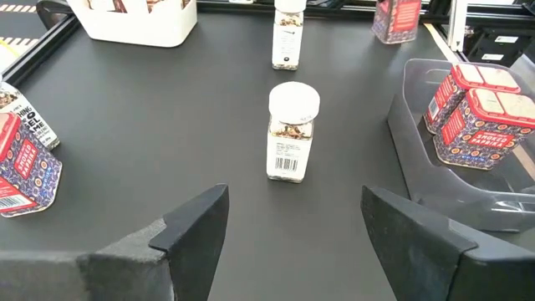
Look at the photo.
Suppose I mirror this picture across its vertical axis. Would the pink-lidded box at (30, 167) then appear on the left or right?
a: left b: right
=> b
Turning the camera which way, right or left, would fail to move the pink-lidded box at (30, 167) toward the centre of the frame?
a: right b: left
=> a
